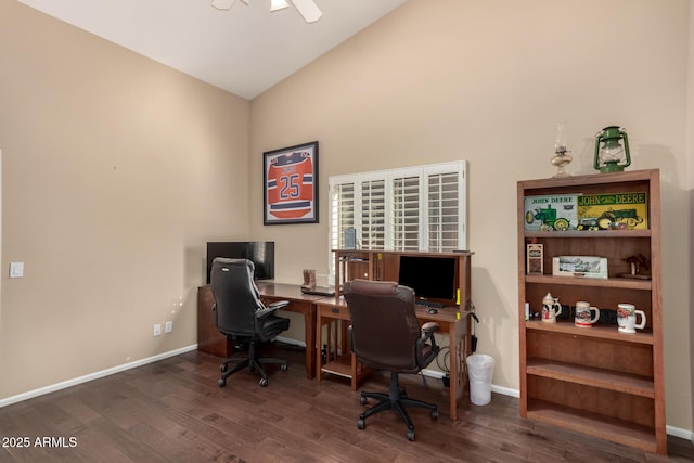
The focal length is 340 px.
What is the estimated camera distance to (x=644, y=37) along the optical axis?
8.04ft

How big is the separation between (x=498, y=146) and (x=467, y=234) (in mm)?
821

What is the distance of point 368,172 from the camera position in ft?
12.2

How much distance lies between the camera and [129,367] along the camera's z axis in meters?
3.50

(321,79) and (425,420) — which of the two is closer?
(425,420)

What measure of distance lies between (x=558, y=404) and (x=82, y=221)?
4419 millimetres

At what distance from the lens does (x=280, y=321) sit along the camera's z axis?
11.1 feet

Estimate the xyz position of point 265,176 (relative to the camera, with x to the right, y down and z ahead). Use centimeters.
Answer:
(-112, -76, 464)

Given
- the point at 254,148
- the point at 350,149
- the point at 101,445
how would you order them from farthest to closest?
the point at 254,148 → the point at 350,149 → the point at 101,445

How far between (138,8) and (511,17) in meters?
3.27

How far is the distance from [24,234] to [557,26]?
4716 millimetres

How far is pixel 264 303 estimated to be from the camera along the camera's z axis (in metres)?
3.66

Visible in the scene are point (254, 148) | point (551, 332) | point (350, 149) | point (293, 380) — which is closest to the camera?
point (551, 332)

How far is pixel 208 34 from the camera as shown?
135 inches

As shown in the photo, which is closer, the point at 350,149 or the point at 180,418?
the point at 180,418

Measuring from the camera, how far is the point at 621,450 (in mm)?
2191

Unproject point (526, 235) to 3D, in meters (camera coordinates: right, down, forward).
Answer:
(1.38, 0.03, 2.60)

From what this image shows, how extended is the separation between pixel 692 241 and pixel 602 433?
1428 millimetres

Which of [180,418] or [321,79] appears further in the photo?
[321,79]

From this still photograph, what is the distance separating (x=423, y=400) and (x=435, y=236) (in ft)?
4.76

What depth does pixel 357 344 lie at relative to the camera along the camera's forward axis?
8.36ft

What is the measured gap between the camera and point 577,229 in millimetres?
2494

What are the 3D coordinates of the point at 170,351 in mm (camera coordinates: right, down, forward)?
(-2015, 1377, 3875)
